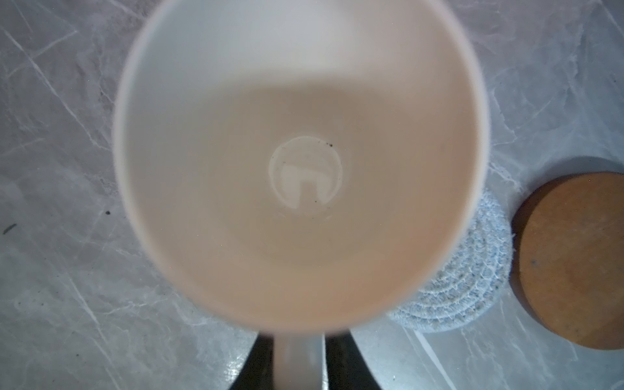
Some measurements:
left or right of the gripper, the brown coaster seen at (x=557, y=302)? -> right
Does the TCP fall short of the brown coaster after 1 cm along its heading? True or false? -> true
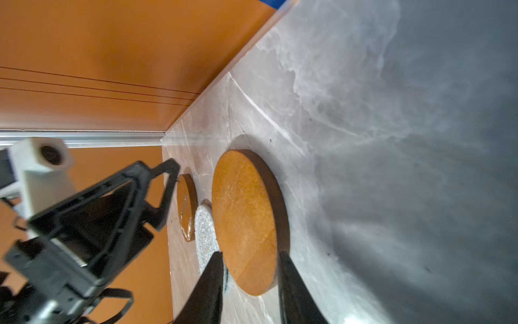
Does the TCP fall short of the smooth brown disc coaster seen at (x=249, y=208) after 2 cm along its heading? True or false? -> true
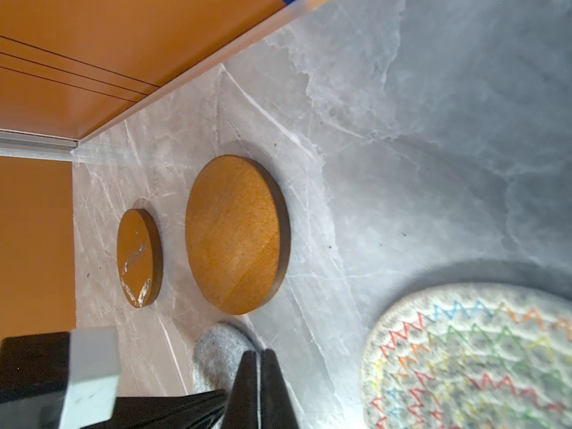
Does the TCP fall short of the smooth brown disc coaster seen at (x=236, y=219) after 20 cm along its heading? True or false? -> false
